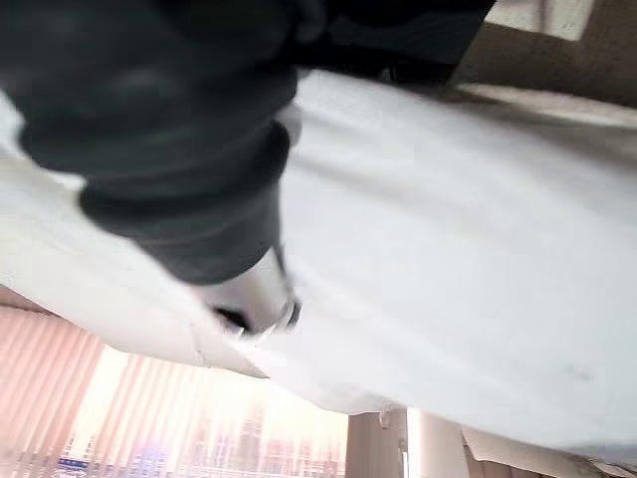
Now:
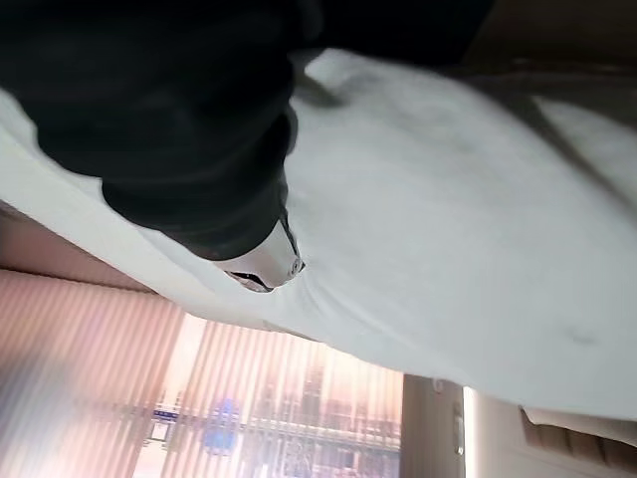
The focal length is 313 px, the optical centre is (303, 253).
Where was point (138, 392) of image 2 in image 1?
[40, 437]
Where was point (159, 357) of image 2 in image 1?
[70, 395]
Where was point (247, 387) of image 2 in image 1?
[177, 430]
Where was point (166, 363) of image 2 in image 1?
[78, 403]
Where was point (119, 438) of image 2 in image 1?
out of view
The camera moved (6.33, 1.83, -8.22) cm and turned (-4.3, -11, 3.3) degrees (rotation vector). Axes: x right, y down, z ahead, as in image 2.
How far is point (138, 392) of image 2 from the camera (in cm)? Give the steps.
In image 1: (40, 437)
Lens distortion: small
Without the rotation = (40, 437) rotated by (4.3, 11, -3.3) degrees = (145, 398)
Disparity in x = 145 − 138 = 7 px, too small to triangulate
Estimated depth ≈ 190.3 cm
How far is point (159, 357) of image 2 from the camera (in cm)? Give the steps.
In image 1: (70, 395)
Lens distortion: small
Without the rotation = (70, 395) rotated by (4.3, 11, -3.3) degrees = (164, 364)
Disparity in y = 364 − 357 = 7 px, too small to triangulate
Estimated depth ≈ 198.2 cm
